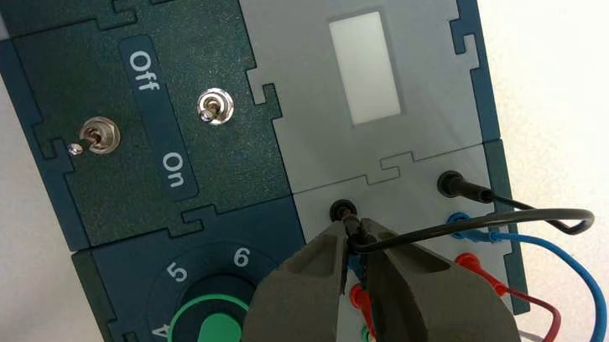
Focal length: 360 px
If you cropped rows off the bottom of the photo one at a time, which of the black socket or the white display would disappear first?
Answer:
the black socket
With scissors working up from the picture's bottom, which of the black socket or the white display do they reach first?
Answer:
the black socket
